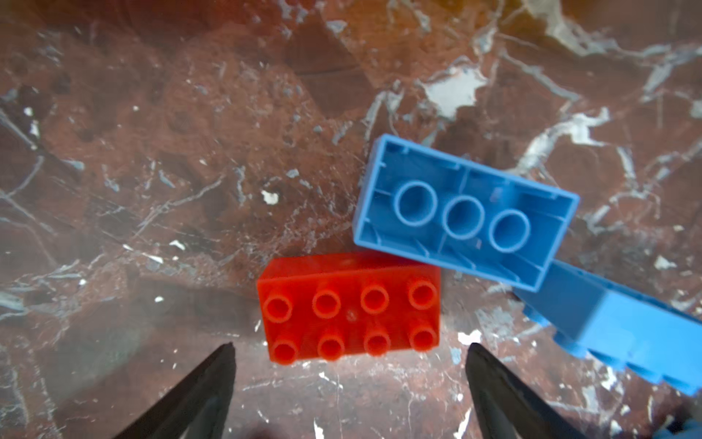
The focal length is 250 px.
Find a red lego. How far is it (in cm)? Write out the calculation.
Pixel: (344, 304)
Endpoints: (262, 313), (440, 297)
Size in pixels = √((440 − 262)² + (313 − 297)²) = 179 px
Real size ≈ 6.0 cm
Depth = focal length × real size / size in pixels = 250 × 6.0 / 179 = 8.4 cm
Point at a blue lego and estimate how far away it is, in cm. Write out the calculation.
Pixel: (447, 212)
Endpoints: (363, 186), (557, 248)
Size in pixels = √((557 − 363)² + (248 − 186)²) = 204 px
Real size ≈ 6.6 cm
Depth = focal length × real size / size in pixels = 250 × 6.6 / 204 = 8.1 cm
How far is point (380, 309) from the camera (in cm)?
8.3
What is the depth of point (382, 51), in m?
0.086
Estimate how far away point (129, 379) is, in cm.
11.4
